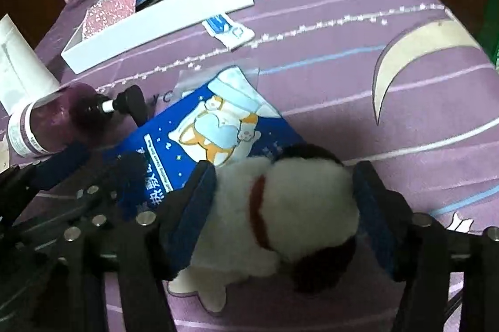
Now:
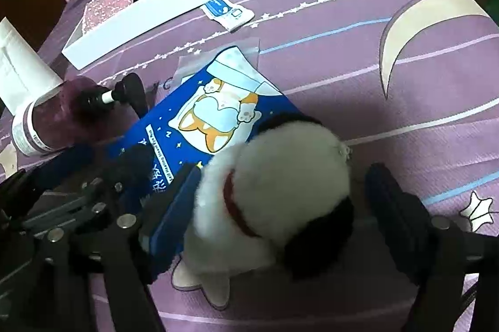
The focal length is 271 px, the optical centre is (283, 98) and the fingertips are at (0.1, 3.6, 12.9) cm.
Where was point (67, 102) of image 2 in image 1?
[68, 108]
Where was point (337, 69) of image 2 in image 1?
[333, 93]
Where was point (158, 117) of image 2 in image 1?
[157, 128]
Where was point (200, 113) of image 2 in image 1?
[201, 128]
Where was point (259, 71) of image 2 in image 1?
[259, 92]
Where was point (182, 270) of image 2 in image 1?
[179, 277]
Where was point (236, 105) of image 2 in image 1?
[237, 123]
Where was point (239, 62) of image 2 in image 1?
[240, 82]
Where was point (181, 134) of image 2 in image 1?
[181, 147]
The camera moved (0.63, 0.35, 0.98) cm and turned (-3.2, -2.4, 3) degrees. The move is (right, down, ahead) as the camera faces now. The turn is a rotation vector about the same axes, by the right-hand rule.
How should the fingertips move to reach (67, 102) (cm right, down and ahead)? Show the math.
Same point in image 1: (68, 108)
Lens distortion: too large to triangulate
Depth ~ 16.6 cm
Right of the camera ~ -17.2 cm
Down from the camera ~ 0.4 cm
Offset = (right, down, depth) - fingertips = (-17.2, 0.4, 16.6) - (0.1, 3.6, 12.9) = (-17.3, -3.2, 3.7) cm
Between the fingers? no
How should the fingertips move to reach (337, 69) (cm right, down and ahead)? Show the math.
Same point in image 1: (333, 93)
Lens distortion: small
With the camera's turn undone = (333, 93) rotated by (3.2, 2.4, -3) degrees = (344, 75)
Disparity in x = 344 - 337 = 7 px, too small to triangulate
Depth ~ 17.0 cm
Right of the camera = (x - centre x) * depth / focal length = (337 - 283) * 17.0 / 271 = 3.4 cm
Down from the camera = (y - centre y) * depth / focal length = (69 - 98) * 17.0 / 271 = -1.8 cm
Offset = (right, down, depth) - fingertips = (3.4, -1.8, 17.0) - (0.1, 3.6, 12.9) = (3.3, -5.4, 4.1) cm
Between the fingers? no
